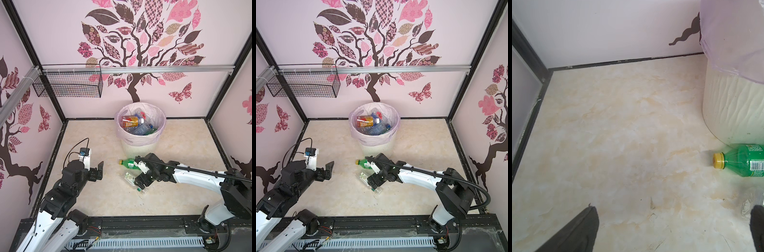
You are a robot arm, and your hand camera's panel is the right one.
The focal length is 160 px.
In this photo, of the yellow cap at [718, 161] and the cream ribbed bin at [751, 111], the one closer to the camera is the cream ribbed bin.
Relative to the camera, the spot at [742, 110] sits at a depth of 25 centimeters.
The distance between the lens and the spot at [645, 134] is 42 centimeters.
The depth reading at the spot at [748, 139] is 30 centimeters.
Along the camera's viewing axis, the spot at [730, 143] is 34 centimeters out.
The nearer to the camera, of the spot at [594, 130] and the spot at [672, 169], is the spot at [672, 169].
